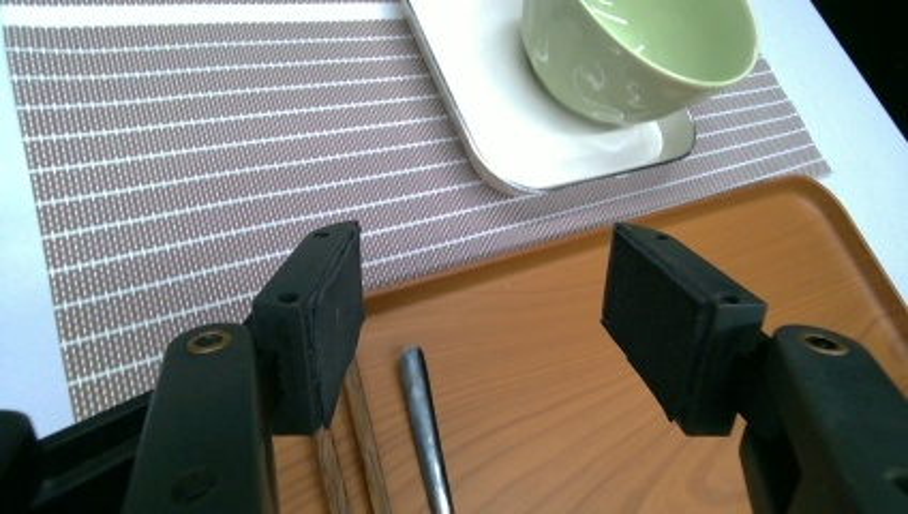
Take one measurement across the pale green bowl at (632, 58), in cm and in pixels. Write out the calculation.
Real size ~ 10.4 cm
Opposite edges: (532, 62), (754, 62)
Apparent size = 754 - 532 = 222 px
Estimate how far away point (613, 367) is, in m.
0.205
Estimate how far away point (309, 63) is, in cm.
21.5
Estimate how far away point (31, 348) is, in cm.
14.4
